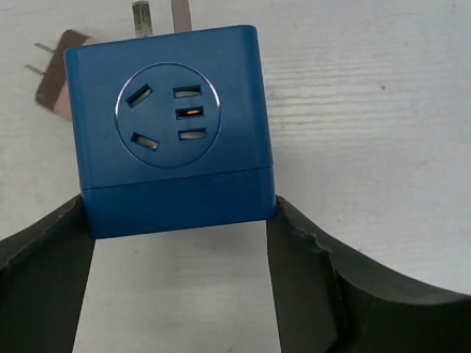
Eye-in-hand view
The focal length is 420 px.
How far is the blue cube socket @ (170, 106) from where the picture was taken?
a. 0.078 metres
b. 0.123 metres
b
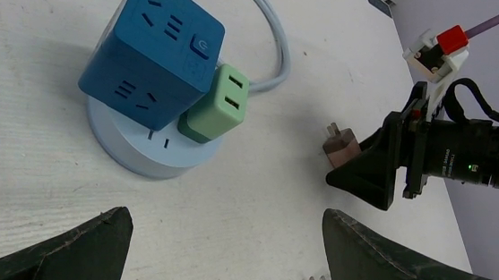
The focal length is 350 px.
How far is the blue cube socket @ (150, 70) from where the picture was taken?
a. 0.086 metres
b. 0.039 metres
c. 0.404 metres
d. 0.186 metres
d
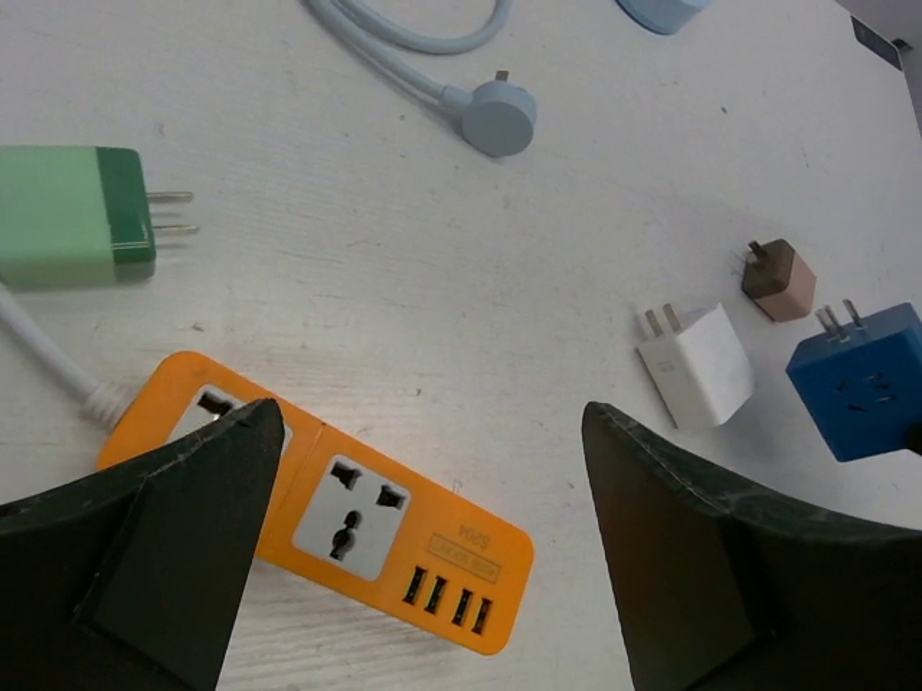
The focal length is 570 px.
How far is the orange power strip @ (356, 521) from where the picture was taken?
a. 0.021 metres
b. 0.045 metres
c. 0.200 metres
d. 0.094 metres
c
